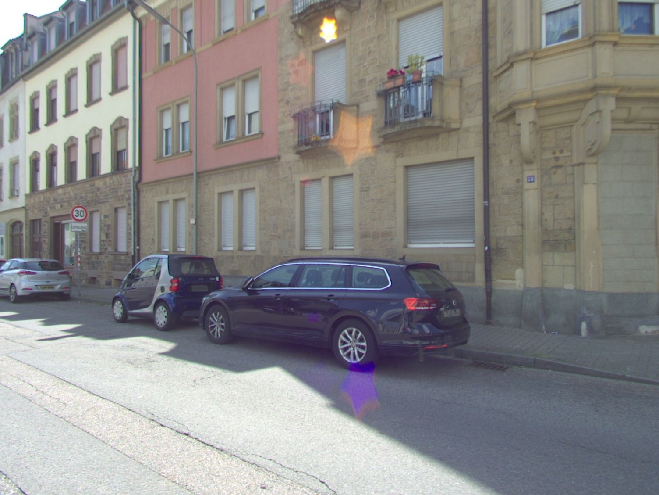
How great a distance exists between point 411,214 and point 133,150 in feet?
39.8

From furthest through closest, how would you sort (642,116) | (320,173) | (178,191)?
(178,191) > (320,173) > (642,116)

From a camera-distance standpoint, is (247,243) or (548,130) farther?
(247,243)

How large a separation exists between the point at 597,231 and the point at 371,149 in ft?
16.0

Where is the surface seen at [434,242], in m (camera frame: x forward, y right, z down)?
(9.79, 2.29, -0.10)

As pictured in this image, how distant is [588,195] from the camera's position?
7799mm

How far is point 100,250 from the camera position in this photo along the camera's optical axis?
18.5 m

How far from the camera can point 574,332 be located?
26.1ft

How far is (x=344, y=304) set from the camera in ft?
19.1

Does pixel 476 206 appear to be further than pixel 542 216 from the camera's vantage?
Yes

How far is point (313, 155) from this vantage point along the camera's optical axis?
11388 millimetres

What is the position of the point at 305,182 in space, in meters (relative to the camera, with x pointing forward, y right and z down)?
(11.92, -0.68, -1.72)

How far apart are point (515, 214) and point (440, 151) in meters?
2.01

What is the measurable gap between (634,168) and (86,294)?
1720 cm

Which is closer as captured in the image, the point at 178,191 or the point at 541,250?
the point at 541,250

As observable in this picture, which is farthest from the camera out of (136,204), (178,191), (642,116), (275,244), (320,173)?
(136,204)

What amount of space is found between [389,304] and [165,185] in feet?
41.0

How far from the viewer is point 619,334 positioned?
781 centimetres

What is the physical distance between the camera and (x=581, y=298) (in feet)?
25.8

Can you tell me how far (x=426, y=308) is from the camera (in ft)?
17.7

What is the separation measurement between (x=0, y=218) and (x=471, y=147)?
29.5m

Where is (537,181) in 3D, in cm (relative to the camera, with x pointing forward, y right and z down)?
(830, 382, -119)

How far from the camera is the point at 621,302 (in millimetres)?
7909
